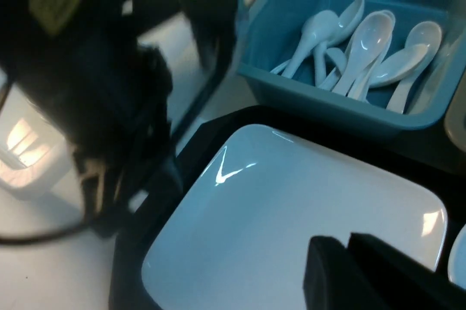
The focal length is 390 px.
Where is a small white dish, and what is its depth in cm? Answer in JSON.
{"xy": [281, 192], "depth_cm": 42.9}
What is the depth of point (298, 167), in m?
0.439
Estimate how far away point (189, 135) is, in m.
0.500
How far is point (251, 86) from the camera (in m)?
0.465
